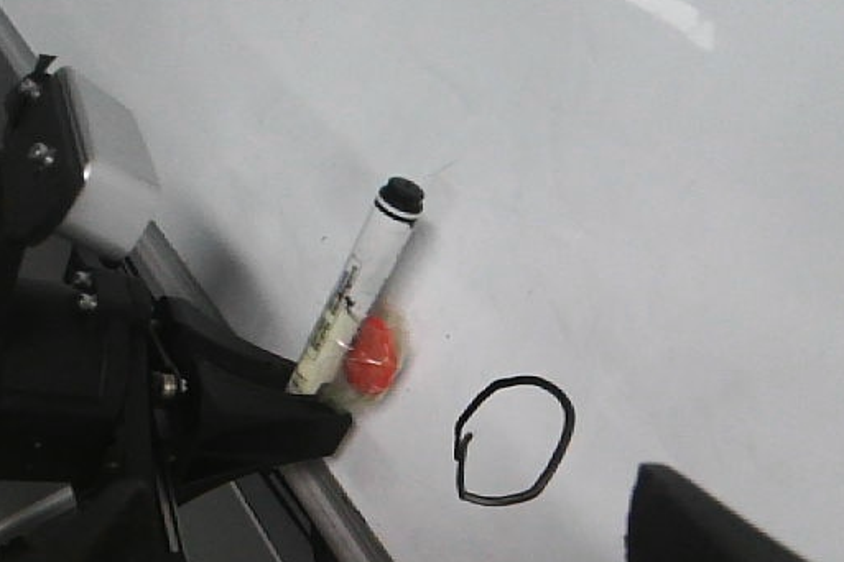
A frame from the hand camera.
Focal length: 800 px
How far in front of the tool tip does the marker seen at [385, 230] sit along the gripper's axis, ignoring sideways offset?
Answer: 5.9 inches
